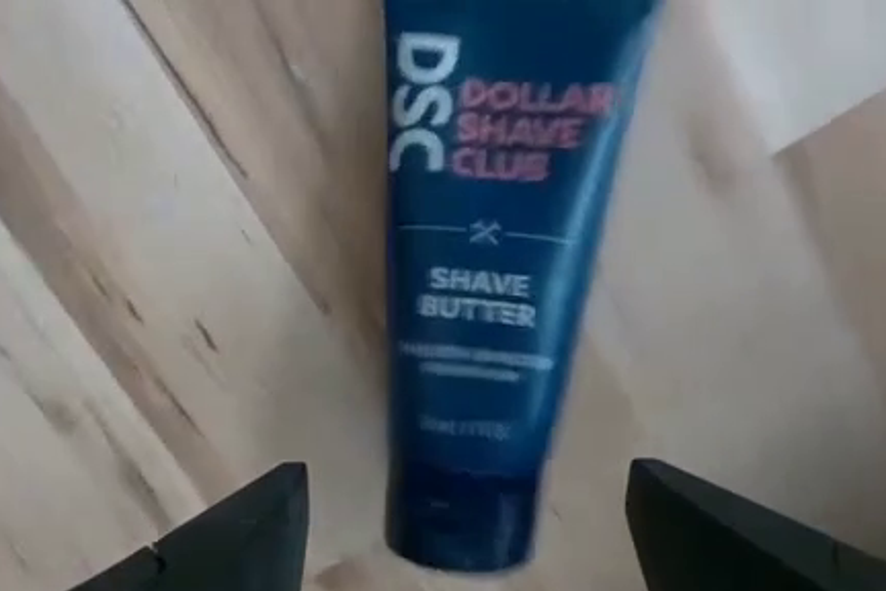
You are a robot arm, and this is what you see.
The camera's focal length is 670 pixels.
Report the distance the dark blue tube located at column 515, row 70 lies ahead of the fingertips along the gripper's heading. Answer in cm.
~2 cm

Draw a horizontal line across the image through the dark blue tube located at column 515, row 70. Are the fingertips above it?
no

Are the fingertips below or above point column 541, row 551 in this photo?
above

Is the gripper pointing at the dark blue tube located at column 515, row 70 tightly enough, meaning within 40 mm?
no

